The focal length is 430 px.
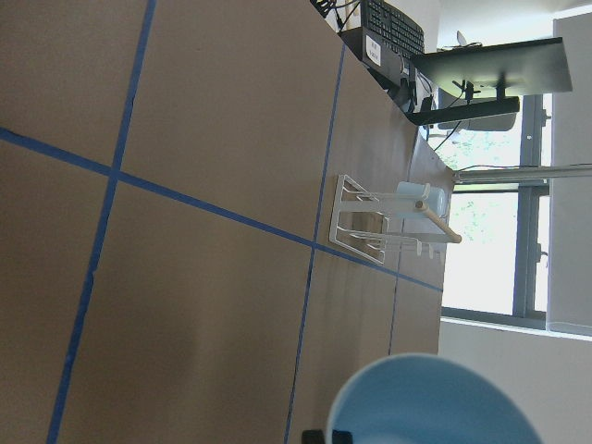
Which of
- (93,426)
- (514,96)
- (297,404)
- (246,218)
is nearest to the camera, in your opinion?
(93,426)

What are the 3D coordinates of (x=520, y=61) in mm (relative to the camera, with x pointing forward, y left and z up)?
(987, -515, 375)

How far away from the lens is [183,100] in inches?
20.29

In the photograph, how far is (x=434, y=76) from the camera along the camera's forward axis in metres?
1.150

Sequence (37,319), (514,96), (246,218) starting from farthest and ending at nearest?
1. (514,96)
2. (246,218)
3. (37,319)

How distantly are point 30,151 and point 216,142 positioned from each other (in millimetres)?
229

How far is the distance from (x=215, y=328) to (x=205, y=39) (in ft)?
1.222

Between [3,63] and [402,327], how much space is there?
1.008 m

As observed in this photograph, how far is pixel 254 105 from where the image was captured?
62.1 cm

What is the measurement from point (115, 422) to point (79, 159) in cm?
27.3

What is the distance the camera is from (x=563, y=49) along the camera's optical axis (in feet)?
2.966

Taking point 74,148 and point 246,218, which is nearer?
point 74,148

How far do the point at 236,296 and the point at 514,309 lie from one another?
2.402 m

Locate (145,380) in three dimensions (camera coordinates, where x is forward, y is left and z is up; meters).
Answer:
(0.480, 0.168, -0.174)

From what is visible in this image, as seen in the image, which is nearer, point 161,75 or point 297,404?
point 161,75

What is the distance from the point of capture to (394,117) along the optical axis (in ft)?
3.420

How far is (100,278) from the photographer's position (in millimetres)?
434

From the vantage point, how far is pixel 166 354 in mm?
503

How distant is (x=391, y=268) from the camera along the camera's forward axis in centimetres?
104.8

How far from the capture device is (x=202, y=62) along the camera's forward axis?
0.539 meters

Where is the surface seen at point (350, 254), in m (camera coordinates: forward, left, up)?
(0.870, -0.108, -0.061)

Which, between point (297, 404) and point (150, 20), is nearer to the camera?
point (150, 20)

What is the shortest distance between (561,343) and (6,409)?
7.776ft
